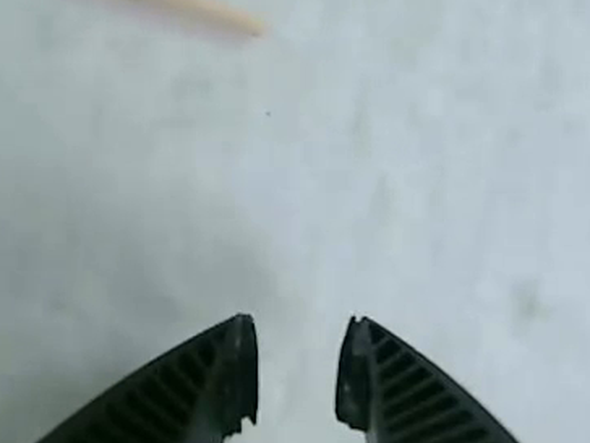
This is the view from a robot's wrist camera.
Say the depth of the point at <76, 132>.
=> 15.3 centimeters
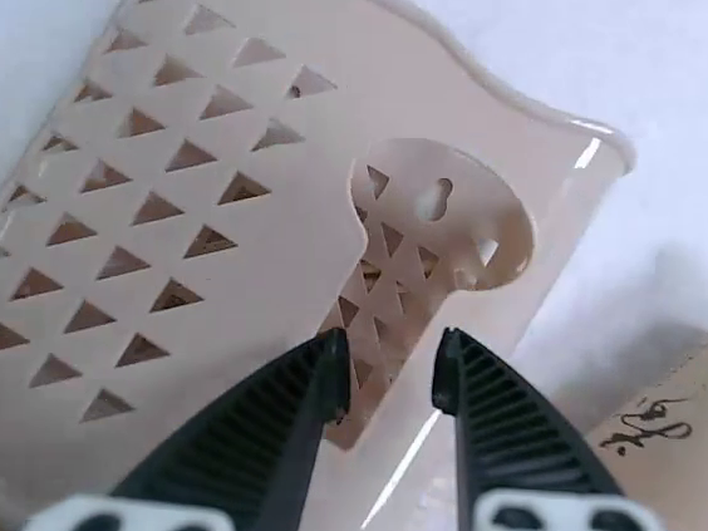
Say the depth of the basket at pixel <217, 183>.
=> 17.3 centimeters
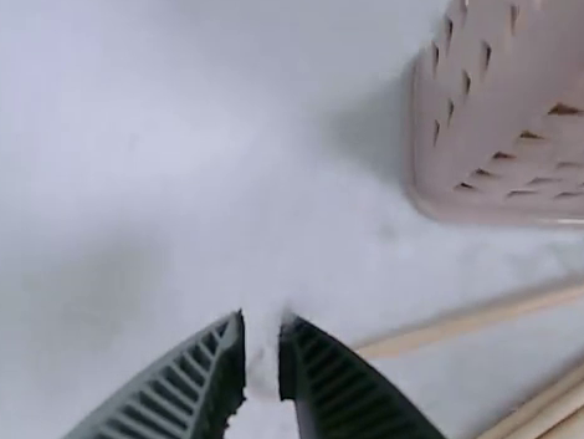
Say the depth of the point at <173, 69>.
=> 21.5 centimeters
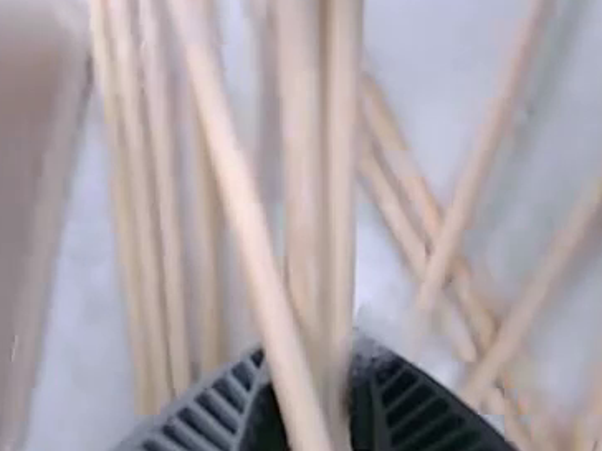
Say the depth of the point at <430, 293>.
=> 18.6 centimeters
